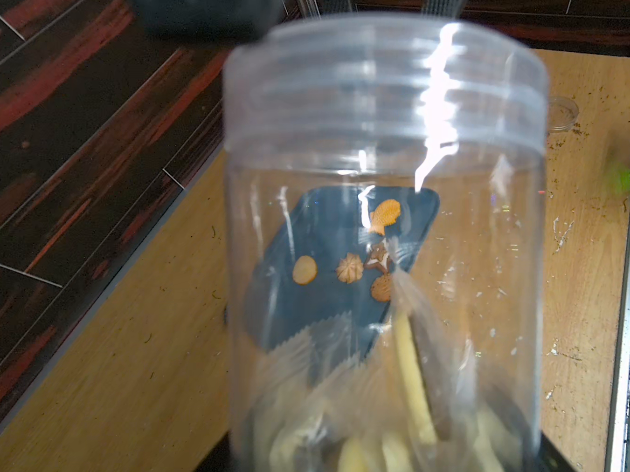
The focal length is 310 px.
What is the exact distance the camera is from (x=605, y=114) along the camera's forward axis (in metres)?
0.417

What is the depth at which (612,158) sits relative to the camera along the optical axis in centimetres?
38.2

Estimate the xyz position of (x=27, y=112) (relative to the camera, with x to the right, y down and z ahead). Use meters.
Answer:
(-0.340, -0.144, 0.462)

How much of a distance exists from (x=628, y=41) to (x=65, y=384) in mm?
1062

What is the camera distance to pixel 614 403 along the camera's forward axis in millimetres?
274

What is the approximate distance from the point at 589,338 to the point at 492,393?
1.290 feet

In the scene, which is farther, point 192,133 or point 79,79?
point 192,133

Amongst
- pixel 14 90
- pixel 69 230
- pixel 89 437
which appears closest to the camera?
pixel 14 90

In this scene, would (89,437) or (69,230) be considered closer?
(89,437)

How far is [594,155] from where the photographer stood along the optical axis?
0.395m

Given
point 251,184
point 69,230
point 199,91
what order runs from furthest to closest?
point 199,91 > point 69,230 > point 251,184

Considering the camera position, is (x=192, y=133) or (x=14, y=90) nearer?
(x=14, y=90)

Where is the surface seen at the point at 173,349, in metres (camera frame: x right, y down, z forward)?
(-0.190, 0.149, 0.496)

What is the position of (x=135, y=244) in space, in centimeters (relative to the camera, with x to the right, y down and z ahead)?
(-29.9, 1.2, 62.2)

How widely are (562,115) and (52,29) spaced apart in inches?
28.55

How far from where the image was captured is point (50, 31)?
0.456m

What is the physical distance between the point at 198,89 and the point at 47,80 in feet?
0.709

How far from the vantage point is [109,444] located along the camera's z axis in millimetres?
464

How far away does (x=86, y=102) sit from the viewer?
0.505 m

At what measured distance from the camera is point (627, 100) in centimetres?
41.4

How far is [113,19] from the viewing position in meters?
0.501

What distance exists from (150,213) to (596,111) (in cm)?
77.9

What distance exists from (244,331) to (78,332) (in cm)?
61.9
